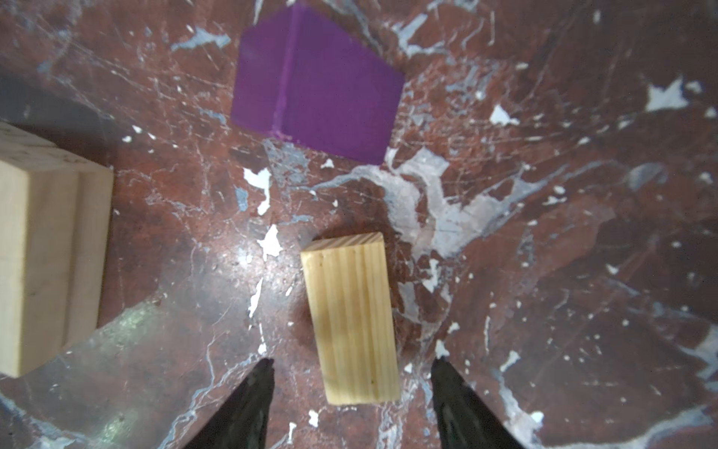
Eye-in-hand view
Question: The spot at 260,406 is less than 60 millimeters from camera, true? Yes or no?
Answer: no

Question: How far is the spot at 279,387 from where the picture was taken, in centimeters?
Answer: 11.8 centimeters

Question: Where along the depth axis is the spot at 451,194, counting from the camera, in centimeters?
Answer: 9.3 centimeters

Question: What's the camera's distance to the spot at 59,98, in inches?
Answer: 3.9 inches

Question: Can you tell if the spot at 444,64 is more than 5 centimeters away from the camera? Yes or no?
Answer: yes

